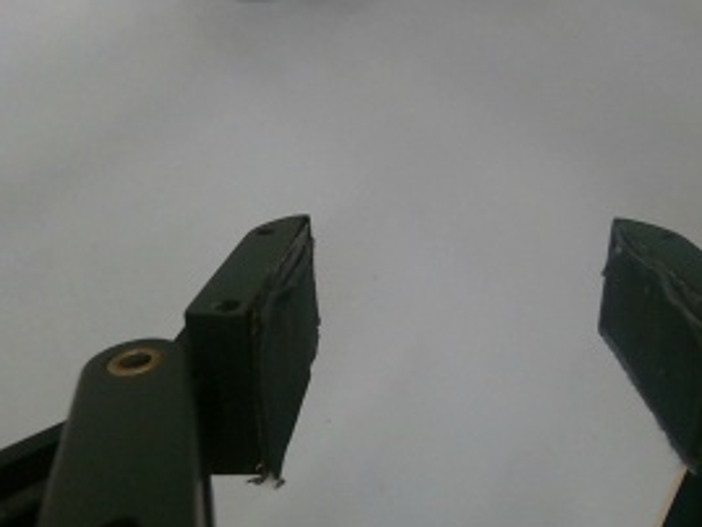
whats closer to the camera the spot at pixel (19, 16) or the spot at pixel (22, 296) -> The spot at pixel (22, 296), I think.
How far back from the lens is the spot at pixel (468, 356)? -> The camera is 20.9 centimeters from the spot at pixel (468, 356).
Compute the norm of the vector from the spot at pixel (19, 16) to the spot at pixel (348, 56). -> Approximately 13.2 centimeters.
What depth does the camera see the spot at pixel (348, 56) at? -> It's roughly 26.9 centimeters from the lens.
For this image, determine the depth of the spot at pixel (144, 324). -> Roughly 19.4 centimeters.
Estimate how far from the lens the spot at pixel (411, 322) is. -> I'd say 21.2 centimeters.
